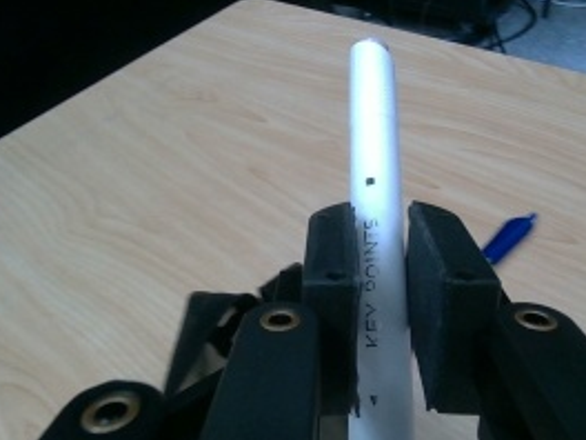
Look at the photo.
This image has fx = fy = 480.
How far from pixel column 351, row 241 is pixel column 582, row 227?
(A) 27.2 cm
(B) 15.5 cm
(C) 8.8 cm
A
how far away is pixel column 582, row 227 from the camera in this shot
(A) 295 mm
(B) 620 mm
A
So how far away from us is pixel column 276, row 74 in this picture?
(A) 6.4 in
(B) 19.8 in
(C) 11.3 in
B
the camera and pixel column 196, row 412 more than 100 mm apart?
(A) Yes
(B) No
B
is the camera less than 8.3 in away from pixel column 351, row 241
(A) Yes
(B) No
A
